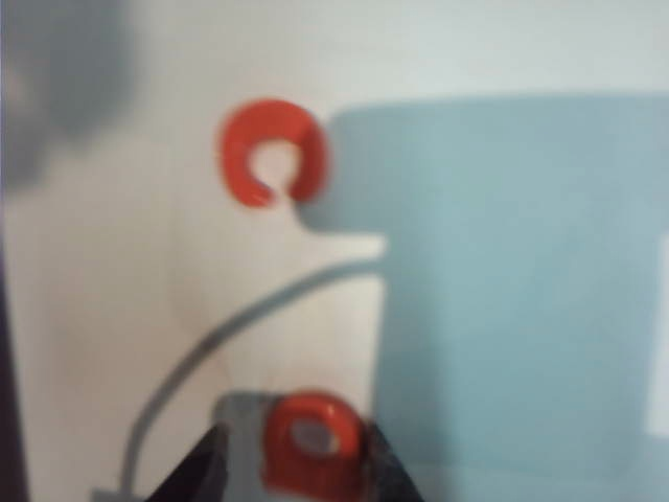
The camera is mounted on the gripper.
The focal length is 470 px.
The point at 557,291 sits 9 cm from the camera.
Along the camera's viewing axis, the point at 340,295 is 10 cm out.
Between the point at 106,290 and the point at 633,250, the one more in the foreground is the point at 633,250.
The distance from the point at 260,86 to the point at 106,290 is 6 cm.
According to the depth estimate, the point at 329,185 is 10 cm from the camera.
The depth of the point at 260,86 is 10 cm.
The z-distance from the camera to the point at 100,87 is 11 cm.
